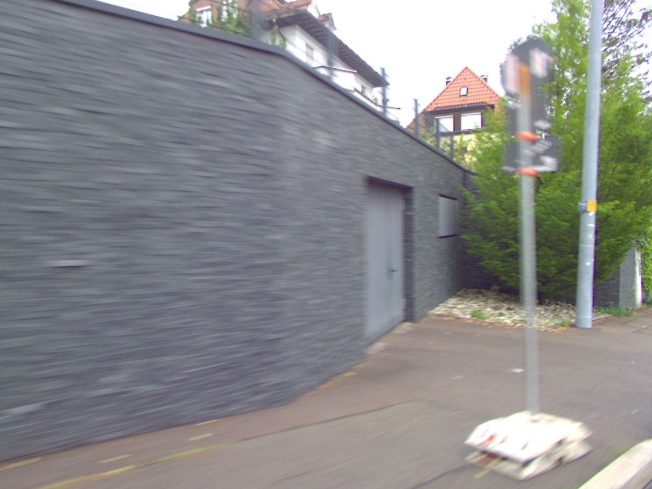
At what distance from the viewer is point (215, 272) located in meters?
4.12

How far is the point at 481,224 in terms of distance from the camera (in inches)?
512

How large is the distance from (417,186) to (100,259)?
7.05m

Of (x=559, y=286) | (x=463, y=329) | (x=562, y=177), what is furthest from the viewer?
(x=559, y=286)

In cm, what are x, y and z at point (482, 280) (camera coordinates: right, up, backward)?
(435, -99, -1560)

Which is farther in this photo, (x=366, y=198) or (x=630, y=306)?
(x=630, y=306)

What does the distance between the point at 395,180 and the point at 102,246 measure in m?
5.65

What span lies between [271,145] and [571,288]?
10.4 meters

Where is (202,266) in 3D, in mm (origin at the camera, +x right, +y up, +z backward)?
(-958, -162, -4051)

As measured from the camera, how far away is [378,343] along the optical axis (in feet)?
25.8

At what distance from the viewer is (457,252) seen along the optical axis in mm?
14072

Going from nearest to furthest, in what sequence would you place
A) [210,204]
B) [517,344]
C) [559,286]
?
[210,204], [517,344], [559,286]

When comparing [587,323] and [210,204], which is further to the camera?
[587,323]

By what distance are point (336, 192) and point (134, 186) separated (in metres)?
2.65

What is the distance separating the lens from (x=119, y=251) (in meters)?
3.55

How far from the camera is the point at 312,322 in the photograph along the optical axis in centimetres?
520

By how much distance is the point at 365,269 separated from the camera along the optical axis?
22.4ft

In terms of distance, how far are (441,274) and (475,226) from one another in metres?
2.69

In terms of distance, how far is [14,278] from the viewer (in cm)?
307

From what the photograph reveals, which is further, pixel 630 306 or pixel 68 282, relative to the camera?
pixel 630 306

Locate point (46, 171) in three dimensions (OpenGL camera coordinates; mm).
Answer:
(-1750, 443, -3185)

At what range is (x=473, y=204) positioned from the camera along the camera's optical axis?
13.4 m

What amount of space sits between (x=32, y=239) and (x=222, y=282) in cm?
147
